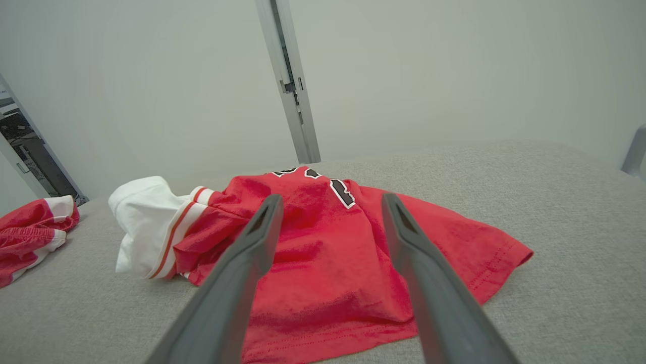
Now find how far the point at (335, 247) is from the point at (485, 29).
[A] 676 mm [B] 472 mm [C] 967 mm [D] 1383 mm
A

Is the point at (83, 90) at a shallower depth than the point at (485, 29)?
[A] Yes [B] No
B

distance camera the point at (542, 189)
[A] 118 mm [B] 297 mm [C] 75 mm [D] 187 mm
B

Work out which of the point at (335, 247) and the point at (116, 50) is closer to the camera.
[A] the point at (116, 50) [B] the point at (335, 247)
B

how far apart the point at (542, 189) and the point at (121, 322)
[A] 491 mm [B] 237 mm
A

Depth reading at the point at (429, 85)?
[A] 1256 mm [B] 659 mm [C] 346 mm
B

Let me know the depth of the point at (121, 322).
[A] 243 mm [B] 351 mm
A

